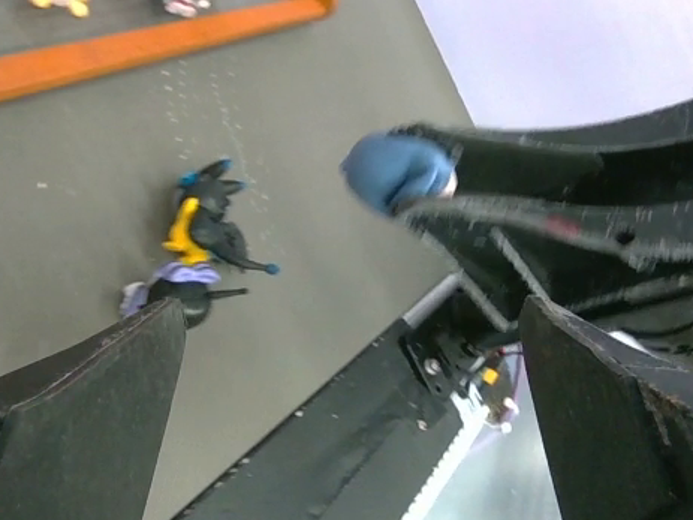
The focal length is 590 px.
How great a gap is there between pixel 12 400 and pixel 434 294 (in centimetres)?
49.4

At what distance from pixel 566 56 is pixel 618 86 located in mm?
73

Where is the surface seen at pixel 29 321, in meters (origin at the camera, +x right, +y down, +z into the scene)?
(-0.159, 0.031, 0.292)

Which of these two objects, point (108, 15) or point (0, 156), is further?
point (108, 15)

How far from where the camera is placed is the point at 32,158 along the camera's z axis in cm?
31.5

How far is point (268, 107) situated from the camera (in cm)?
46.9

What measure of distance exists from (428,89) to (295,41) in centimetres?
21.8

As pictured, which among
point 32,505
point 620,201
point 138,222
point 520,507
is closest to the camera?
point 32,505

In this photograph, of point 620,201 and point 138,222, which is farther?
point 138,222

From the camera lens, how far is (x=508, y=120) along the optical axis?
30.84 inches

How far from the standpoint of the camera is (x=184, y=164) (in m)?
0.391

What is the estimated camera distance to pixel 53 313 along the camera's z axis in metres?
0.301

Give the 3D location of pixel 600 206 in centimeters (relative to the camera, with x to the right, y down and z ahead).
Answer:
(9.7, -2.1, 22.2)

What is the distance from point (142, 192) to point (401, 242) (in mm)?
261

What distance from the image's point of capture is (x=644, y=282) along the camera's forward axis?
212 mm

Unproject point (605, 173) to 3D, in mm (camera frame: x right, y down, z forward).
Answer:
(99, -33, 221)

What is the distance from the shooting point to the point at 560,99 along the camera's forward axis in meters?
0.740

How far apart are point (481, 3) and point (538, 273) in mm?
623

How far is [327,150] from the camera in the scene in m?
0.508

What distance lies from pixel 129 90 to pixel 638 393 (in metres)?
0.365

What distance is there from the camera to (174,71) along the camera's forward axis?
1.336ft

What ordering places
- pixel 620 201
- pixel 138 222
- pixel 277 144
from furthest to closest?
pixel 277 144 > pixel 138 222 > pixel 620 201

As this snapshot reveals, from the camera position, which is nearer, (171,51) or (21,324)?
(21,324)
